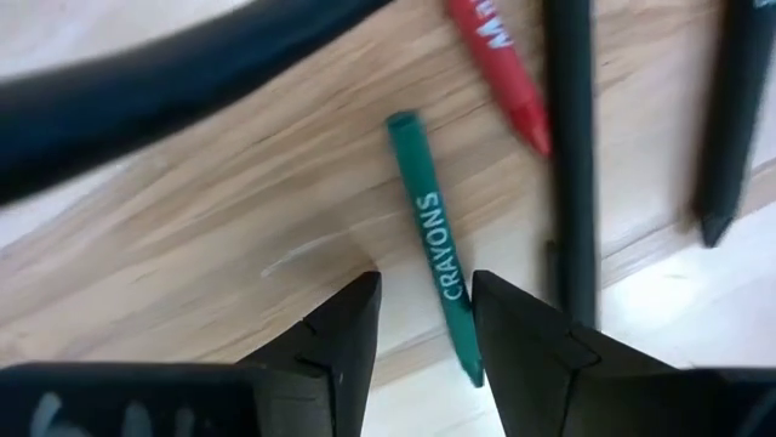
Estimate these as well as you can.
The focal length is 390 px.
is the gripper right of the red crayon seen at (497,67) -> no
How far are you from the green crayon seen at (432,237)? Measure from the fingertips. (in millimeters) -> I'd put it at 19 millimeters.
